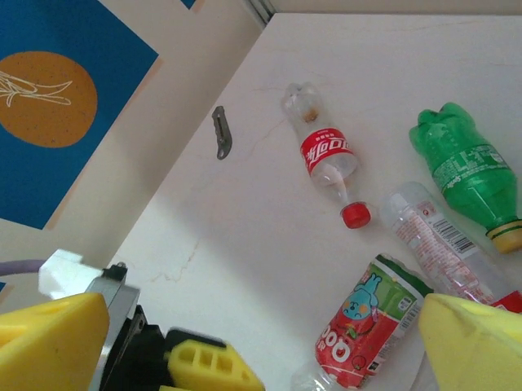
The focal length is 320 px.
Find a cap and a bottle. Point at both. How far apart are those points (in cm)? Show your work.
Cap: at (356, 215), depth ≈ 36.0 cm
Bottle: at (475, 181), depth ≈ 29.0 cm
Gap across the image ≈ 9.6 cm
Depth gap = 36.0 - 29.0 = 7.0 cm
Total distance = √(gap across the image² + depth gap²) = √(9.6² + 7.0²) = 11.9 cm
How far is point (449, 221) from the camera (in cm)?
30.0
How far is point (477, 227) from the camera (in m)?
0.323
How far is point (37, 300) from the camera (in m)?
0.665
